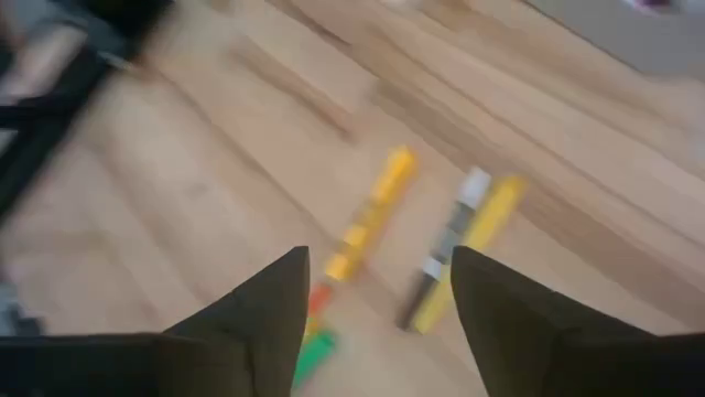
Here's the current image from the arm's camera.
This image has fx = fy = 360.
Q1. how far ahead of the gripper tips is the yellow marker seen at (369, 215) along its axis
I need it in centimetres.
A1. Roughly 17.4 centimetres.

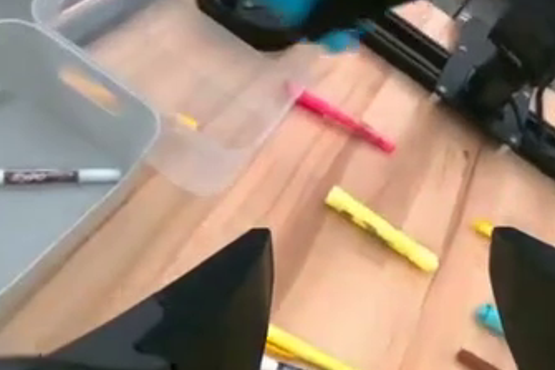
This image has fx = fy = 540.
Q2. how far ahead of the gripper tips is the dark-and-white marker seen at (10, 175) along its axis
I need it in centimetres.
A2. Roughly 25.9 centimetres.

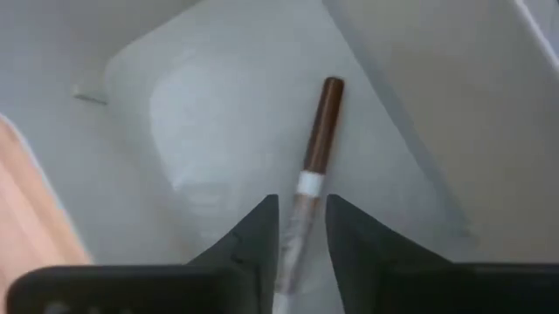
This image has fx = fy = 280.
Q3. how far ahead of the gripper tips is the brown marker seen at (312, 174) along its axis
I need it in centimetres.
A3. Roughly 2.5 centimetres.

